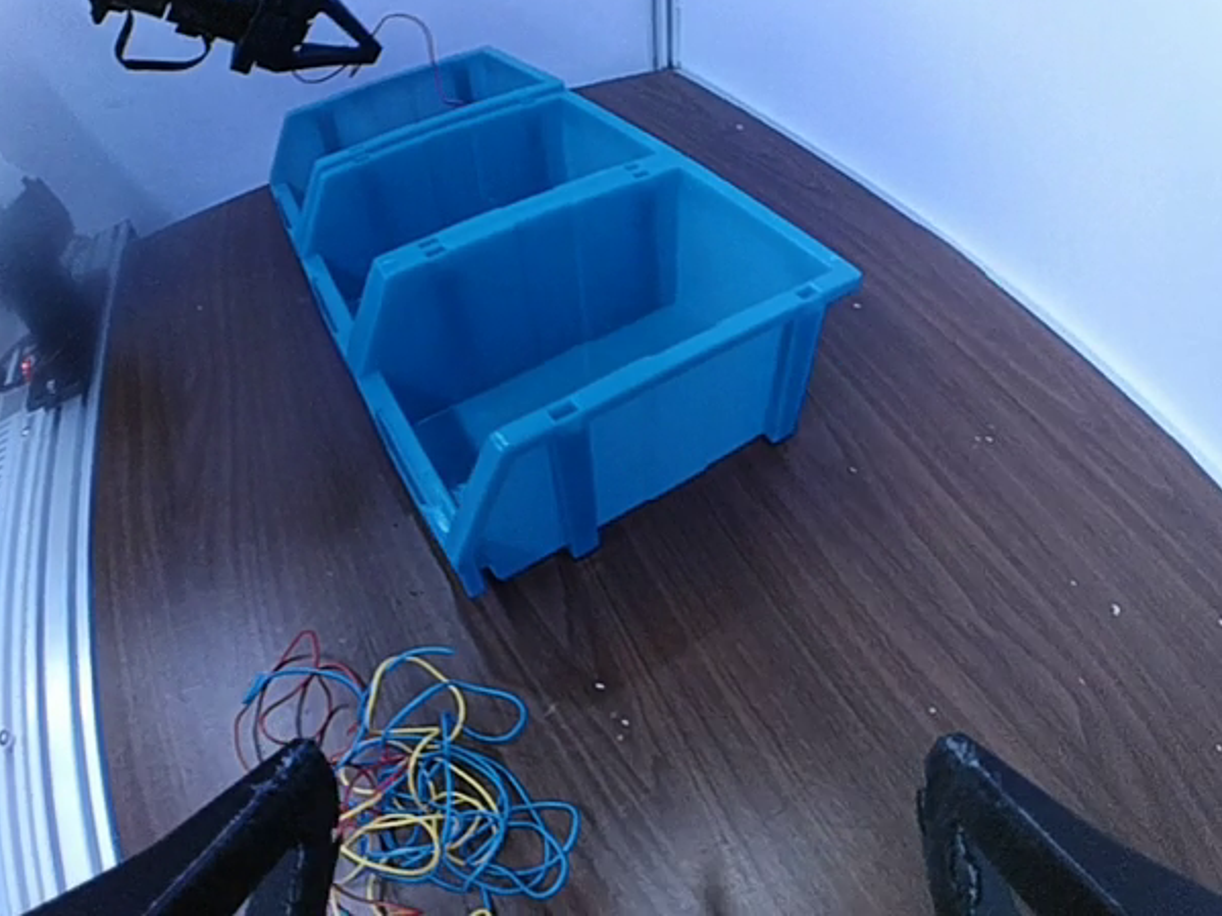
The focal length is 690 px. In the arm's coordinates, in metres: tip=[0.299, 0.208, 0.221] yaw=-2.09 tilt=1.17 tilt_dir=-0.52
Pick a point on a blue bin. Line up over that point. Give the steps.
Blue bin: at (572, 349)
Where the gripper would land: (637, 894)
Error right in the image: about -0.036 m
Error up in the image: about 0.326 m
Image right, in the arm's axes = (cos(yaw), sin(yaw)) = (cos(-2.09), sin(-2.09)) = (-0.496, -0.868)
Image up, in the arm's axes = (-sin(yaw), cos(yaw)) = (0.868, -0.496)
Move = error right * image right + error up * image up = -0.036 * (-0.496, -0.868) + 0.326 * (0.868, -0.496) = (0.301, -0.130) m
Target = tip + move = (0.299, 0.208) + (0.301, -0.130) = (0.600, 0.078) m
Distance to move = sqrt(0.301^2 + (-0.130)^2) = 0.328 m
Lined up before the move (within 0.02 m)? 0.328 >= 0.02, so no
